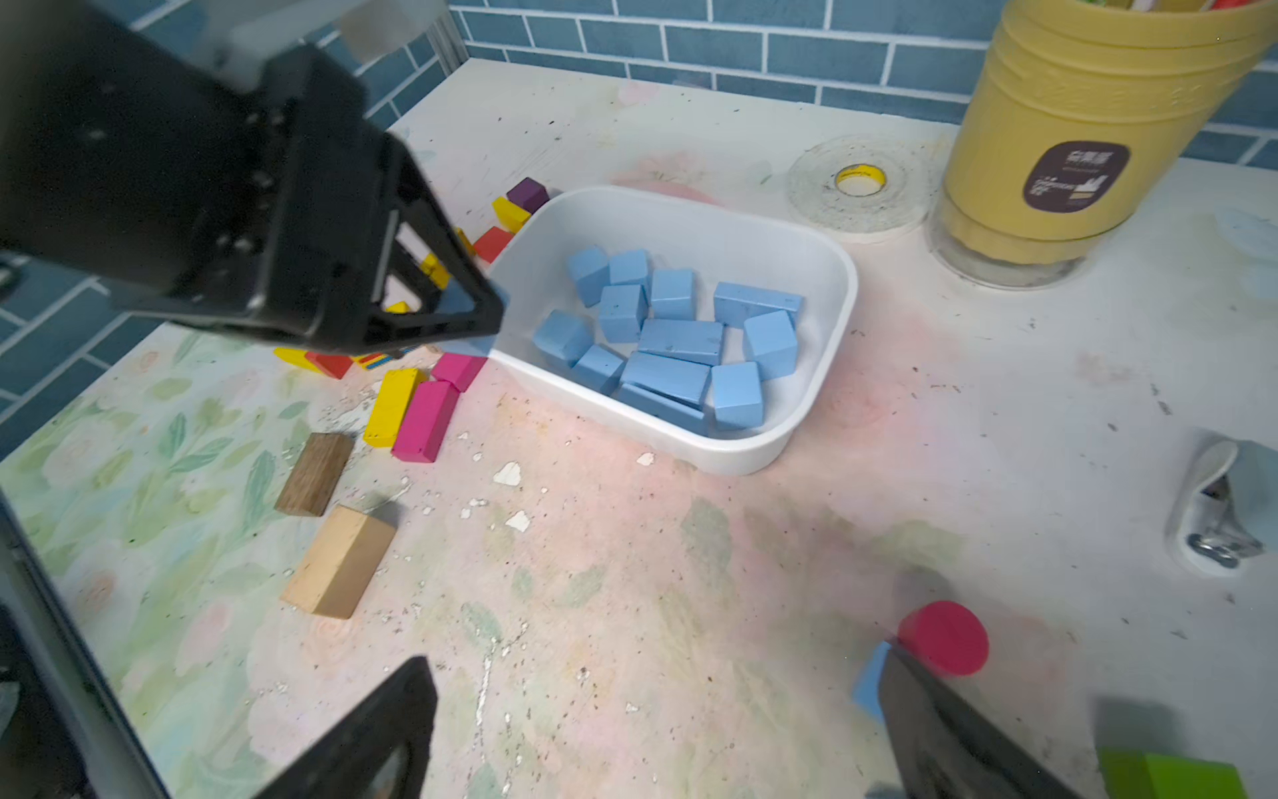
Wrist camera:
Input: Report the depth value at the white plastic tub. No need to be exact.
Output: 0.33 meters
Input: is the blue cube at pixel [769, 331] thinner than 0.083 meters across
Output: Yes
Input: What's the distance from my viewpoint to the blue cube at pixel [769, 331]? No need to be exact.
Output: 0.30 meters
